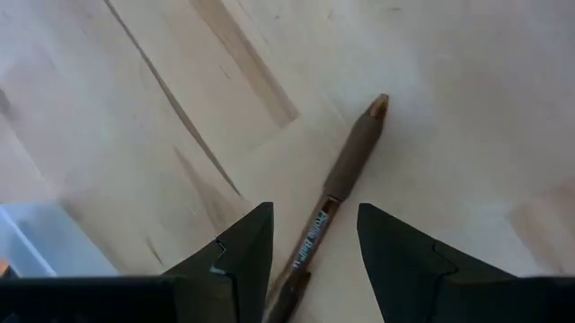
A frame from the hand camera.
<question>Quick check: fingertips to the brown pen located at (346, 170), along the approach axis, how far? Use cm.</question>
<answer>about 1.9 centimetres</answer>
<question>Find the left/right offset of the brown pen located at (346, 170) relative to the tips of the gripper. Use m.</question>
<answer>right: 0.014 metres</answer>
